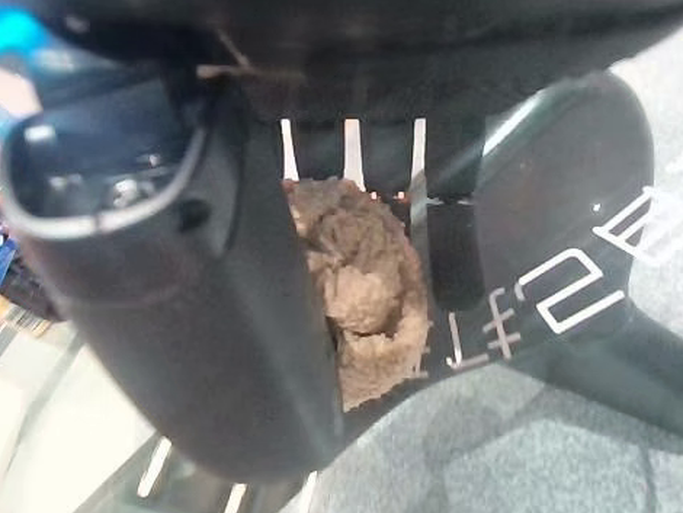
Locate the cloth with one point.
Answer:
(361, 284)

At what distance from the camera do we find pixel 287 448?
8.8 centimetres

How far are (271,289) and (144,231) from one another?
0.072 ft

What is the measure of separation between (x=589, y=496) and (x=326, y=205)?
0.44 meters

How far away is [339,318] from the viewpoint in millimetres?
103

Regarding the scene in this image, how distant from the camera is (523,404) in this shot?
49.1 centimetres

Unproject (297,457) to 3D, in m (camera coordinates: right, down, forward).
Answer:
(-0.009, 0.041, 0.091)

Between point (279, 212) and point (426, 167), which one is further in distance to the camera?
point (426, 167)

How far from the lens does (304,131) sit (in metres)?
0.12

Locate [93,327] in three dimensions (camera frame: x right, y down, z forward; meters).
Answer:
(-0.034, 0.010, 0.061)

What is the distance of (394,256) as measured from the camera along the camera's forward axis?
0.381 feet

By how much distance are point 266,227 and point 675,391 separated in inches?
15.03

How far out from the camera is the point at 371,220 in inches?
4.79

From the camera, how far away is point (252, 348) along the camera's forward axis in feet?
0.23

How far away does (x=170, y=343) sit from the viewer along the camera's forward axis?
0.06m

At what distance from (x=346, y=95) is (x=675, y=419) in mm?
439

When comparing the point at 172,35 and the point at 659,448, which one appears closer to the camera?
the point at 172,35
